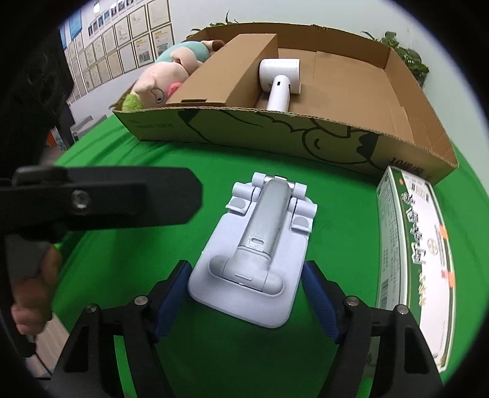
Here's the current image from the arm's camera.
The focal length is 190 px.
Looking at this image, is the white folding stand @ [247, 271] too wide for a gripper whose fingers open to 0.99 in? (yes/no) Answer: yes
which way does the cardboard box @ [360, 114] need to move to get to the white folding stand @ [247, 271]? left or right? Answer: left
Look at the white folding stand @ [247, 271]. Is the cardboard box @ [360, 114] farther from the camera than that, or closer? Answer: farther
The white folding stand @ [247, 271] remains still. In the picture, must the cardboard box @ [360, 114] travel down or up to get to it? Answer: down
